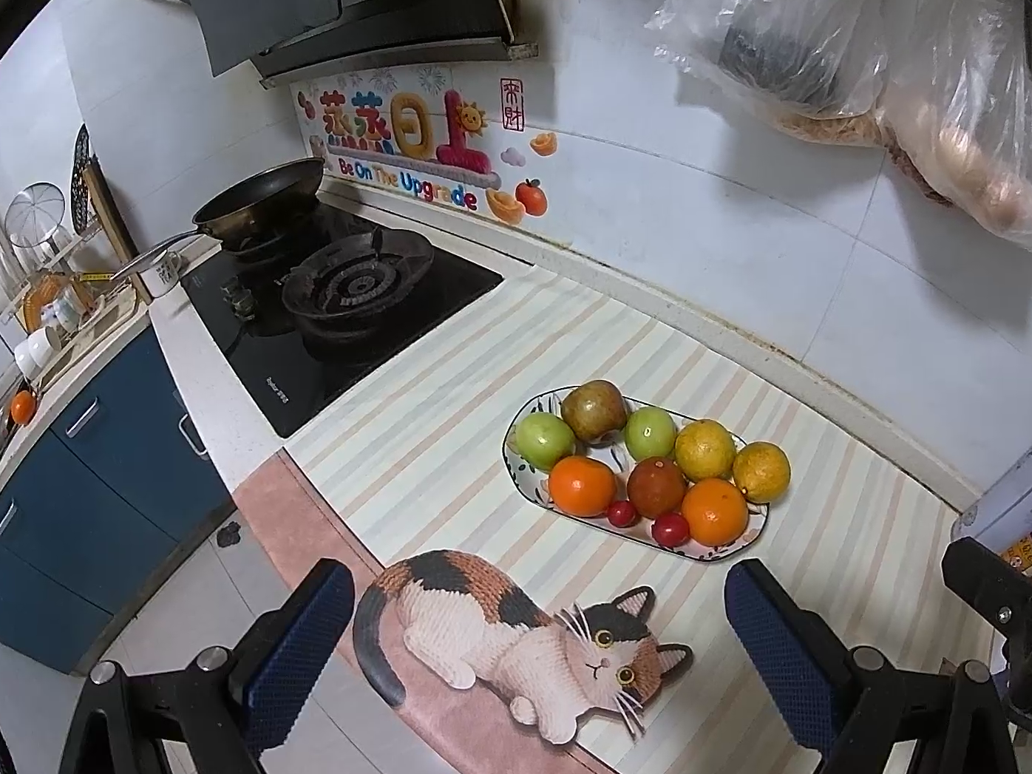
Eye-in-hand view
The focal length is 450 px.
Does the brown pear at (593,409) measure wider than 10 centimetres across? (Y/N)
N.
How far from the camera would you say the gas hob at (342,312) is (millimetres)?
610 millimetres.
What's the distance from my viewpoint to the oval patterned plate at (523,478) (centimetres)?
44.5 centimetres.
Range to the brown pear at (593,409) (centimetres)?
43.8 centimetres.
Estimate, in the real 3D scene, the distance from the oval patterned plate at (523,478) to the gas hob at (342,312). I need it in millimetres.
388 millimetres.
